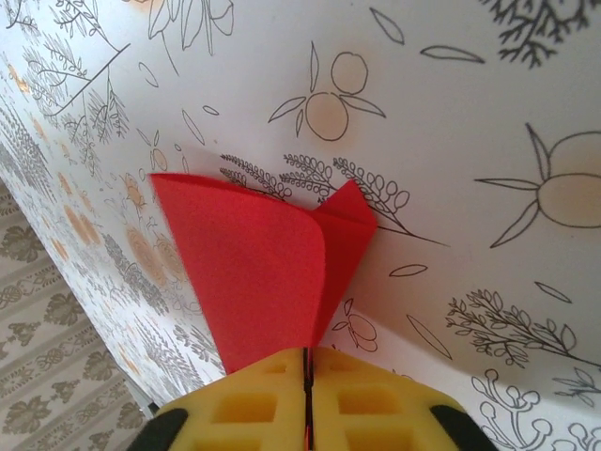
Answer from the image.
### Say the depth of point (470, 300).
3.0 inches

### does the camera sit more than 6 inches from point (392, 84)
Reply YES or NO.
NO

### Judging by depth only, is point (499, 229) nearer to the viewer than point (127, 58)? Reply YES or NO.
YES

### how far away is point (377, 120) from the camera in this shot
2.8 inches

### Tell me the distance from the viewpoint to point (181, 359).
11.4 inches

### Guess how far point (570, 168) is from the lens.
2.1 inches

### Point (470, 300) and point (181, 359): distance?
10.5 inches

